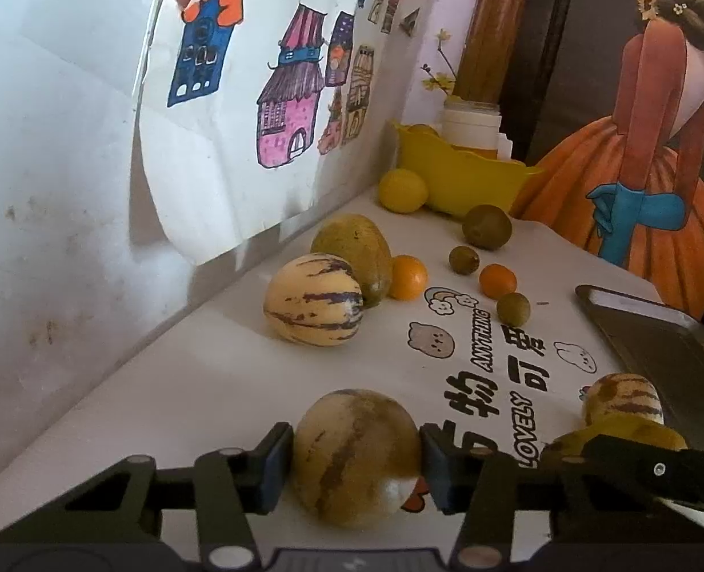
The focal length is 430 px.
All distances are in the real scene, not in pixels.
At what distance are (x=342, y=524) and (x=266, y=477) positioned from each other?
4.3 cm

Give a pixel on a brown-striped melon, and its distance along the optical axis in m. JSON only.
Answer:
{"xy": [356, 467], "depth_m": 0.121}

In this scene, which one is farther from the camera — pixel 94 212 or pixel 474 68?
pixel 474 68

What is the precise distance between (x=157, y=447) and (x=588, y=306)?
40.3 centimetres

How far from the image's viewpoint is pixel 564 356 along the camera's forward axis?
29.8cm

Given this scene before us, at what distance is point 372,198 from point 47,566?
1.746 ft

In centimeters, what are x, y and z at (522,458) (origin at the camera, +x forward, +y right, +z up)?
(18.8, 8.6, -8.5)

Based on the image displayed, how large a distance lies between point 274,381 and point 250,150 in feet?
0.43

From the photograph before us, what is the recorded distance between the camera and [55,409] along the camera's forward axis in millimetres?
141

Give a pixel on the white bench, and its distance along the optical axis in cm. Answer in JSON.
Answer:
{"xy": [192, 392], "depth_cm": 17.5}

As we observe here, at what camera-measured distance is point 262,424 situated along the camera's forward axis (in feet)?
0.56

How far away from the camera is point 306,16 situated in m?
0.23

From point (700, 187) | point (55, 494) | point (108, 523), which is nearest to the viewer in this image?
point (108, 523)

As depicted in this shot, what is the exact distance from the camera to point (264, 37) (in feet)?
0.66

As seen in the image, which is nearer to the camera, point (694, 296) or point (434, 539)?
point (434, 539)

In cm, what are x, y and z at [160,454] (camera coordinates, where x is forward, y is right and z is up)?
(14.0, -7.4, -6.2)

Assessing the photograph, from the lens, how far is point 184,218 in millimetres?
178

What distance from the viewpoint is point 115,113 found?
134 millimetres

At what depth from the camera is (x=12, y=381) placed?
0.12m
